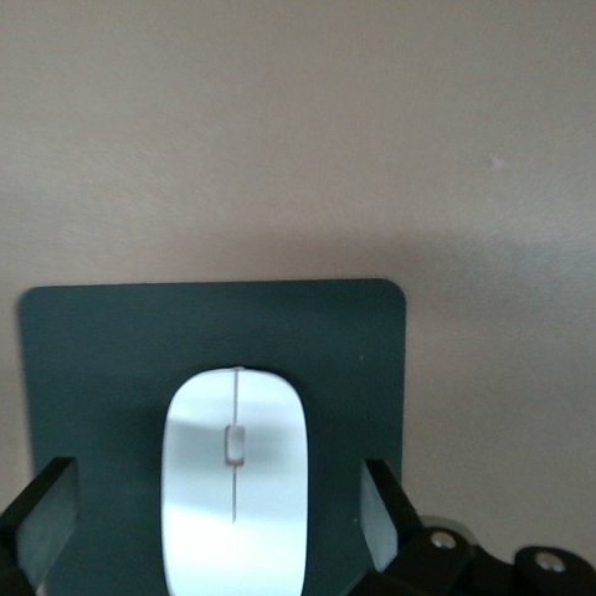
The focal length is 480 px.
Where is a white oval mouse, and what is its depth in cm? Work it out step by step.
Pixel: (234, 489)
Edge pixels: (162, 481), (307, 481)
Span in pixels = 307 - 162 = 145 px
True span ≈ 5.7 cm
Distance = focal length · true span / span in pixels = 480 · 5.7 / 145 = 18.9 cm
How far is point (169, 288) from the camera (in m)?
0.198
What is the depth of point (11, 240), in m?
0.198
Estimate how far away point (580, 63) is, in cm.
18.5
